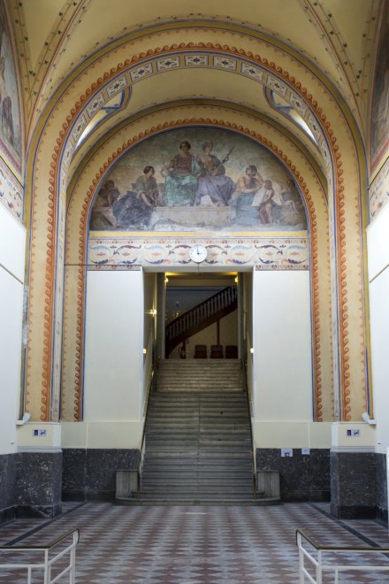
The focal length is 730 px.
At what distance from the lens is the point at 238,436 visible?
18156 mm

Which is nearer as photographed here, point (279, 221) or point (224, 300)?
point (279, 221)

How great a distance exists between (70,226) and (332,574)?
35.3 ft

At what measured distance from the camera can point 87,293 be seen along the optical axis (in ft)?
54.4

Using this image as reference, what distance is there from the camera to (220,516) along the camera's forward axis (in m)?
13.3

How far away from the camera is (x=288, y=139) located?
17.1 m

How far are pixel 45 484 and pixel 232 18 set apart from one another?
9215 mm

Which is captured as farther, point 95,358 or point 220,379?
point 220,379

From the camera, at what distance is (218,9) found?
1338 cm

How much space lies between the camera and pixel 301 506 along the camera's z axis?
14961mm

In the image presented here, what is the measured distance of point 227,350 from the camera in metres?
27.4

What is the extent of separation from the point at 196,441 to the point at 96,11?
33.5 ft

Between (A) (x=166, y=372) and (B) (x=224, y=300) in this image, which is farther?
(B) (x=224, y=300)

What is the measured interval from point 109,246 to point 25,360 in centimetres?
433

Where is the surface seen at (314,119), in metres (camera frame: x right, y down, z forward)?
(2.37, -3.42, 14.34)

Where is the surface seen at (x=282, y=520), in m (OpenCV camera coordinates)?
(1.55, 4.02, 12.77)

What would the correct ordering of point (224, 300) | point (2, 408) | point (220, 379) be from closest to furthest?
point (2, 408) < point (220, 379) < point (224, 300)

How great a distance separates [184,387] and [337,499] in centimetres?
844

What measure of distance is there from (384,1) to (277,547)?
874 centimetres

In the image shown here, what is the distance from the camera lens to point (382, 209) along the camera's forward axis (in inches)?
491

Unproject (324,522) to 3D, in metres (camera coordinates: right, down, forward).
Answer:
(2.23, 3.95, 12.43)

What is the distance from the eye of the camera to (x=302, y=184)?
16938mm

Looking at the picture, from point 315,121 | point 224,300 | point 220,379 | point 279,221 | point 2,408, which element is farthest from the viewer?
point 224,300
